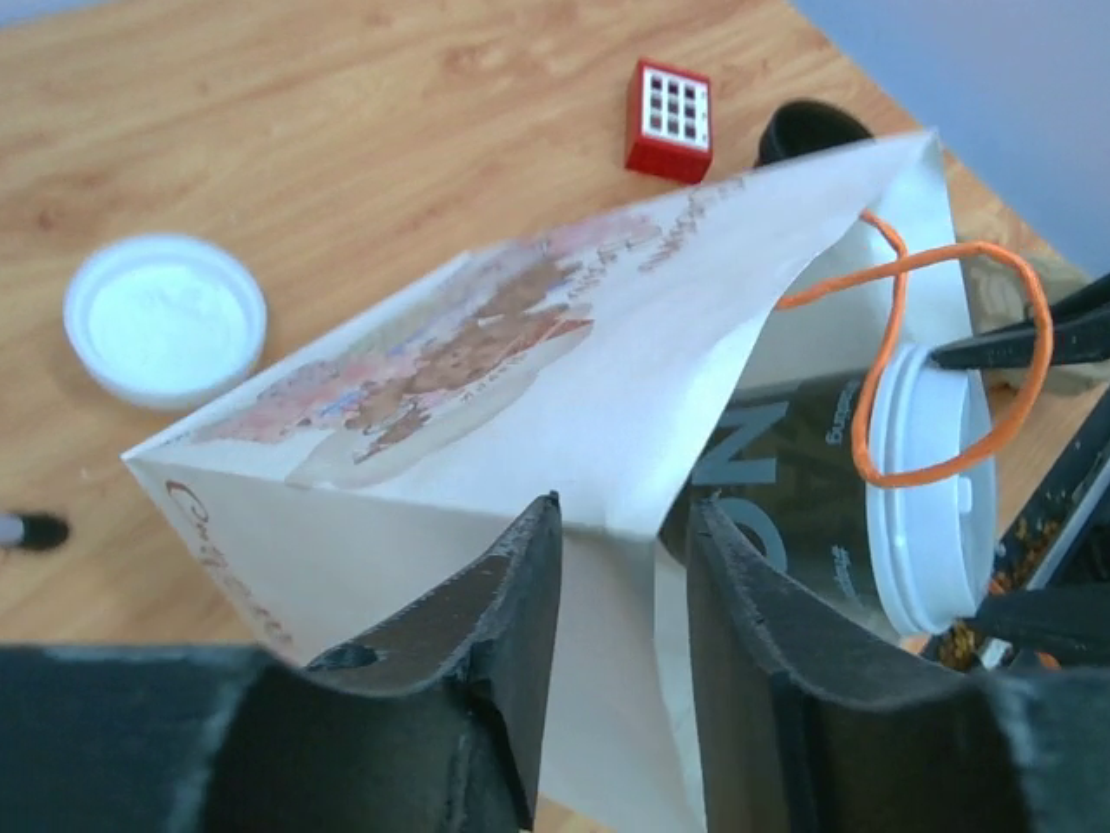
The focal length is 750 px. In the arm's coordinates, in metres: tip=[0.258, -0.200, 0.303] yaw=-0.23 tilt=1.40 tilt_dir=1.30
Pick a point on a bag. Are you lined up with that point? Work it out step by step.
Bag: pixel (404, 490)
Going straight down, the gripper lands at: (624, 511)
Gap right in the image ≈ -0.046 m
Gap up in the image ≈ 0.020 m
Image right, in the arm's axes = (cos(yaw), sin(yaw)) = (cos(-0.23), sin(-0.23)) = (0.974, -0.228)
Image up, in the arm's axes = (-sin(yaw), cos(yaw)) = (0.228, 0.974)
Move = gap right × image right + gap up × image up = -0.046 × (0.974, -0.228) + 0.020 × (0.228, 0.974) = (-0.040, 0.030) m
New position = tip + move = (0.258, -0.200) + (-0.040, 0.030) = (0.218, -0.170) m
Distance to move = √((-0.040)² + 0.030²) = 0.050 m
Lined up (within 0.02 m)? 0.050 ≥ 0.02, so no
